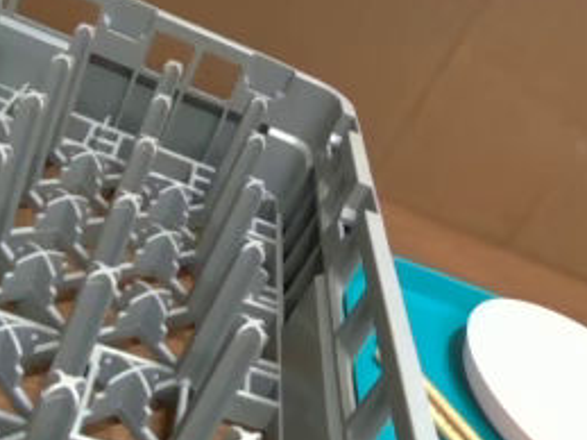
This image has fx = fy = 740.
Please tell me the depth of the surface at (252,41) as seen from the camera. Use a full sentence.
Relative to the camera, the surface at (252,41) sits at a depth of 0.564 m.
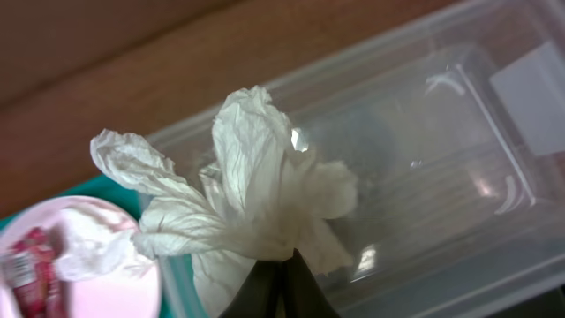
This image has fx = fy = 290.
Please tell me the depth of the surface at (564,126) as seen from the camera. Use a full sentence.
Relative to the camera, the surface at (564,126) sits at a depth of 0.249 m.
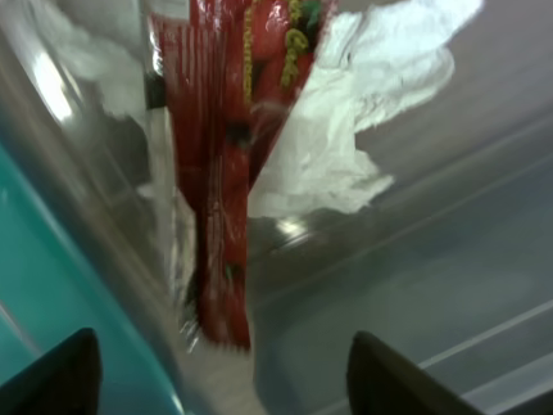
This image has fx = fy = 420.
Please tell me the depth of the surface at (12,37) as seen from the camera. Use a full sentence.
Relative to the camera, the surface at (12,37) sits at a depth of 0.145 m.
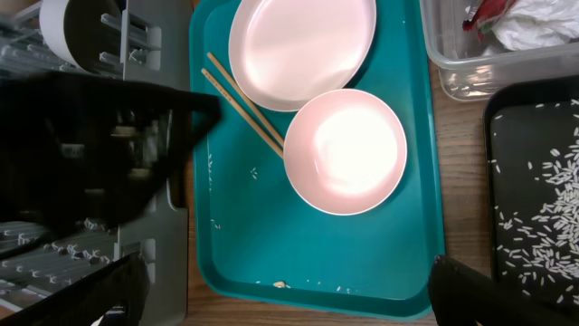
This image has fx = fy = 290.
Please tell me the depth of the surface at (410,186) as seen from the camera. Use a full sentence.
Relative to the camera, the surface at (410,186) sits at a depth of 0.293 m.
